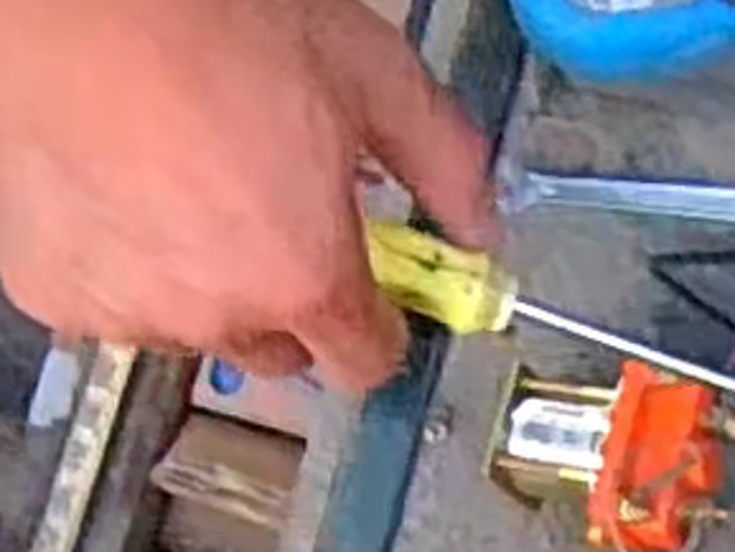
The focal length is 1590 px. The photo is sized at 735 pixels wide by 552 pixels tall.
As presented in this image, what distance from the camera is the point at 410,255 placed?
0.406 metres

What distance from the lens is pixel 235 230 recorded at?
1.169 ft

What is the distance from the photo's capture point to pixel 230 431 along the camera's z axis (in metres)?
0.707

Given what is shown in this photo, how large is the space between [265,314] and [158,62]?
0.200 ft

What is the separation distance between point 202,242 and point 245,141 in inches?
1.05

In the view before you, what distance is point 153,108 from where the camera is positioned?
1.150 feet

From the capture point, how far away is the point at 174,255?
361 mm

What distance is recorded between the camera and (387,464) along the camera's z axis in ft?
1.469

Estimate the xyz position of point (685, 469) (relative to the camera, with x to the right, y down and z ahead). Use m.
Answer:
(0.103, 0.062, 0.507)

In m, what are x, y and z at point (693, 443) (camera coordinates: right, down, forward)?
(0.105, 0.054, 0.509)

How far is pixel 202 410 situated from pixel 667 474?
27.3 centimetres

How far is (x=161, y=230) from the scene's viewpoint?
0.360 metres

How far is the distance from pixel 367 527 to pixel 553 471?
0.106 metres

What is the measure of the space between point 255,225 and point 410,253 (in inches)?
2.48

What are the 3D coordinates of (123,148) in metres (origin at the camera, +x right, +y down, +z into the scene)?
(-0.054, -0.028, 0.357)

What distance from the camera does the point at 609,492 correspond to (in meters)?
0.505

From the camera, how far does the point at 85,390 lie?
0.709m
